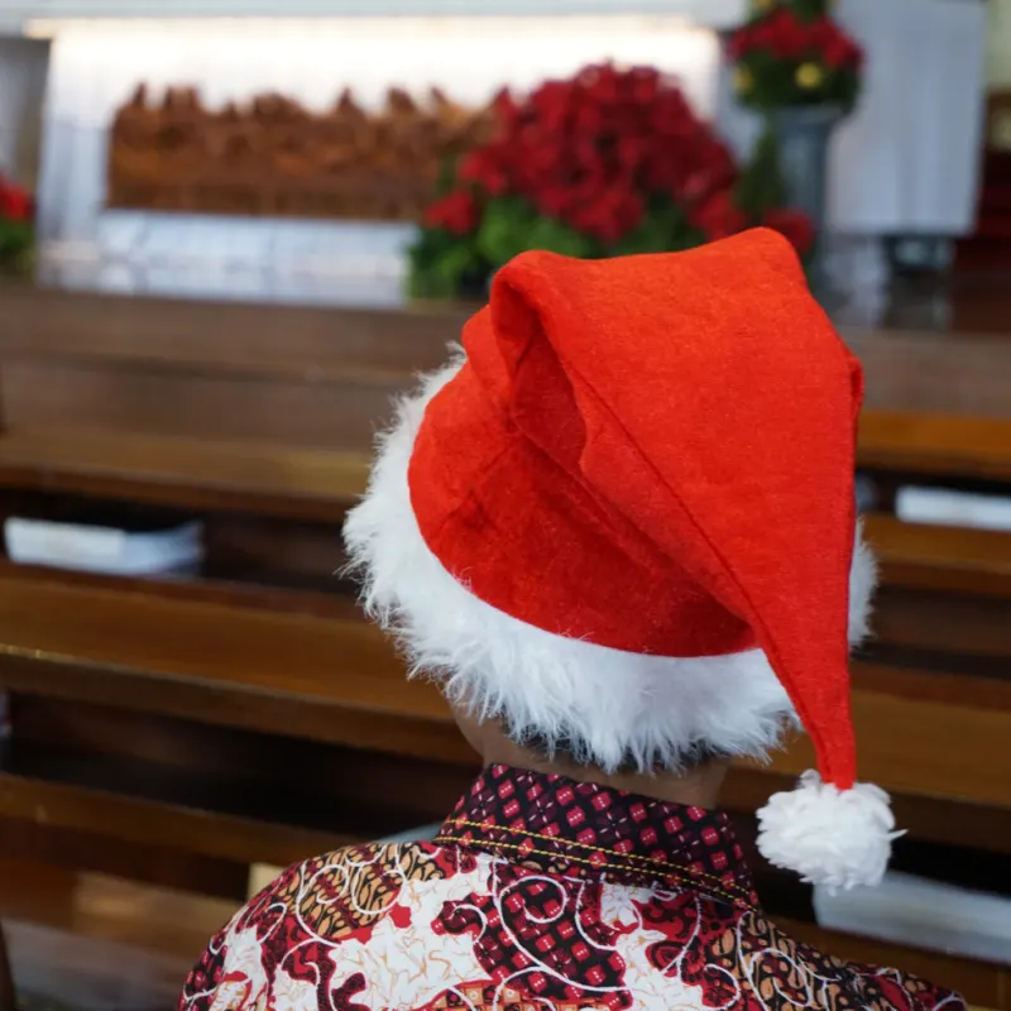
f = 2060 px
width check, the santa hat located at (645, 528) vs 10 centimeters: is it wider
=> yes
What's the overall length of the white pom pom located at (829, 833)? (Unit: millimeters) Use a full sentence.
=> Based on the photo, the length of the white pom pom located at (829, 833) is estimated at 66 millimeters.
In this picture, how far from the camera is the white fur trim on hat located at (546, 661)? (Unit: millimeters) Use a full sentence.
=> The camera sees the white fur trim on hat located at (546, 661) at a depth of 1049 millimeters.
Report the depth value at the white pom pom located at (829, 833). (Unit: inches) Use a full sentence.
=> In this image, the depth of the white pom pom located at (829, 833) is roughly 37.9 inches.
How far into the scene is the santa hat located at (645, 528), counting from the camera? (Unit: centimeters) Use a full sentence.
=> The santa hat located at (645, 528) lies at roughly 97.5 centimeters from the camera.
